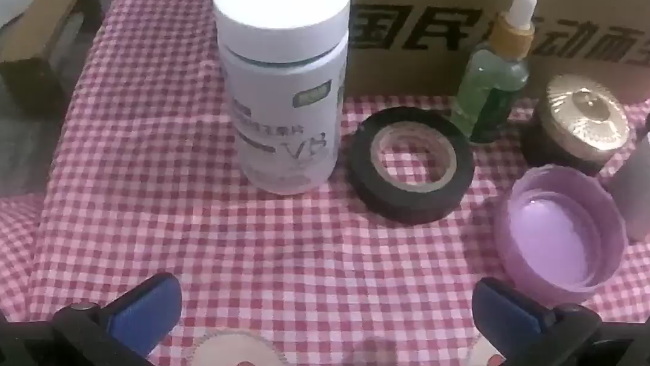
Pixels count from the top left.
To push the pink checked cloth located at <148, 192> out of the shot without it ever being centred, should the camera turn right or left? Right.
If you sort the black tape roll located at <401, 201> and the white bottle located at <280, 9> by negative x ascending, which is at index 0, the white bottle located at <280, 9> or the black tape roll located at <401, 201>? The black tape roll.
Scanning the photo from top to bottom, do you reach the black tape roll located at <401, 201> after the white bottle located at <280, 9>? Yes.
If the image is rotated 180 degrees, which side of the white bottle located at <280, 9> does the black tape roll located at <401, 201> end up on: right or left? Left.
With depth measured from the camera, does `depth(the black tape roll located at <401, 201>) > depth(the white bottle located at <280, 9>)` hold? Yes.
